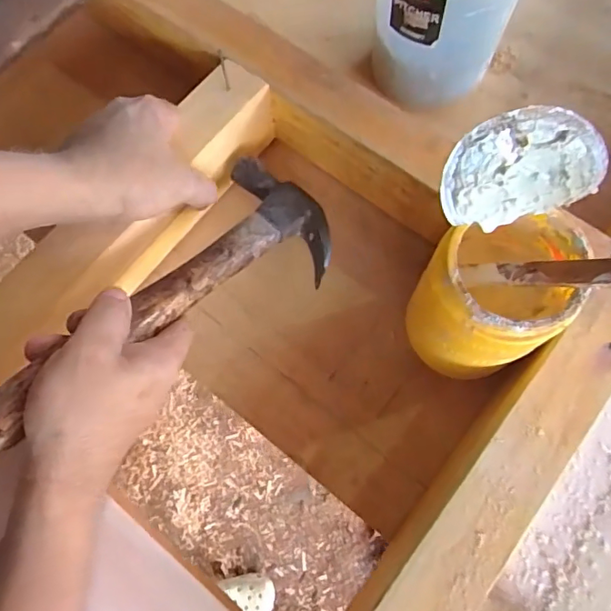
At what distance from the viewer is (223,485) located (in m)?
1.200

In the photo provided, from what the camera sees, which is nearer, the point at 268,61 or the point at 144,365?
the point at 144,365

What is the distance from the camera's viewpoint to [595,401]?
35.0 centimetres

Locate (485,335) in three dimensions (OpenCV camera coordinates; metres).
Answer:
(0.110, 0.019, 0.315)

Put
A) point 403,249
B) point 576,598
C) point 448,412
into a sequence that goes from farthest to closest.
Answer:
1. point 403,249
2. point 448,412
3. point 576,598

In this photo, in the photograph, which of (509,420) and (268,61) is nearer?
(509,420)

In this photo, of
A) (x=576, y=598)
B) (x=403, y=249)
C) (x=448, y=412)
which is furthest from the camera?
(x=403, y=249)

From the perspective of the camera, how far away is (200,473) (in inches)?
47.56

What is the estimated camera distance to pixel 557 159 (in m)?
0.278

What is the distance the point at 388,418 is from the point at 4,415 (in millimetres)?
277

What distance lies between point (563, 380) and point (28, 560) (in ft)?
1.129

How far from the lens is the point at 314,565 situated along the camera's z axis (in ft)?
3.745

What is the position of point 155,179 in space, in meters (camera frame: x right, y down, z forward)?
(-0.110, -0.092, 0.377)

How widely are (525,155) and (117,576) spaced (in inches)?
13.62

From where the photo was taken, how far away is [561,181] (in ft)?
0.939

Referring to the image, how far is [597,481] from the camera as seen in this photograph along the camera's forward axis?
1.162ft

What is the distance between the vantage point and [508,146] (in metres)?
0.278

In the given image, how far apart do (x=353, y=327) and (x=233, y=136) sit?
196 mm

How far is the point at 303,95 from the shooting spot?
17.23 inches

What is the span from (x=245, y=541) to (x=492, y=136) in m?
1.109

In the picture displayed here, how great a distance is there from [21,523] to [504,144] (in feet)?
1.081

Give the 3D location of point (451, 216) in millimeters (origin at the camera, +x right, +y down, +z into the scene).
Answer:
(89, -54, 313)

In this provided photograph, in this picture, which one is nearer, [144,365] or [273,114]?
[144,365]
